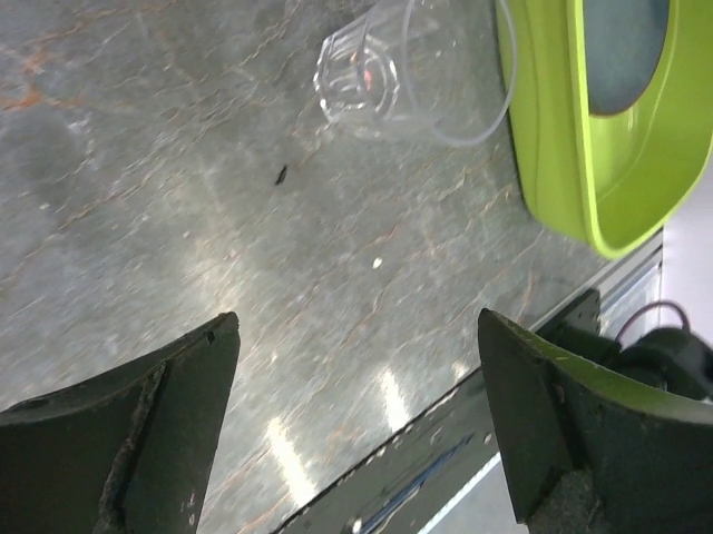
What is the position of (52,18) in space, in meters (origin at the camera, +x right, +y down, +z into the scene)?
(-0.132, -0.106, 0.184)

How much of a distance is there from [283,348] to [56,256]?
0.14 meters

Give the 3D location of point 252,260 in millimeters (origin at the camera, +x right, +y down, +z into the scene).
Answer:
(-66, -4, 260)

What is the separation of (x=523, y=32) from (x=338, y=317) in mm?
257

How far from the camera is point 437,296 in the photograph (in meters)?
0.37

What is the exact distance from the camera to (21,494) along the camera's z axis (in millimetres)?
57

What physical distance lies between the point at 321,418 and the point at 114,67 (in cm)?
24.7

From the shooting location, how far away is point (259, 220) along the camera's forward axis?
0.26 metres

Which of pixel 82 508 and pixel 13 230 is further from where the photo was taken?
pixel 13 230

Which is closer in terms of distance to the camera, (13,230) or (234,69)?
(13,230)

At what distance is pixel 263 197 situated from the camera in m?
0.26

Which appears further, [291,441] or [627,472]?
[291,441]

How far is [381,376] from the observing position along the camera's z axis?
0.34 metres

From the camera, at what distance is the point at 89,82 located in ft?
0.64

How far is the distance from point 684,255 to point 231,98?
0.68 metres

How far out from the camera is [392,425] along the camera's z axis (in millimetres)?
362

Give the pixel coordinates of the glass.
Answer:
(368, 78)

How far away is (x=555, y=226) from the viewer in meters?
0.40
